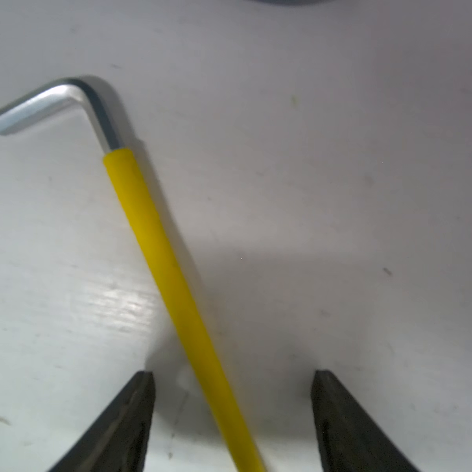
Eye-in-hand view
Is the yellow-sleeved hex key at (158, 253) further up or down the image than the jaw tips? up
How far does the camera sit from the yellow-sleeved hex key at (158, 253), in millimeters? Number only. 84
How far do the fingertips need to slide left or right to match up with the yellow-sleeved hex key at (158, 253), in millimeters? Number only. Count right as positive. -22
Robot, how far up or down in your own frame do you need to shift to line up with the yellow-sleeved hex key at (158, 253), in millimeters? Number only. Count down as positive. -45
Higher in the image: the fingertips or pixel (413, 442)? the fingertips
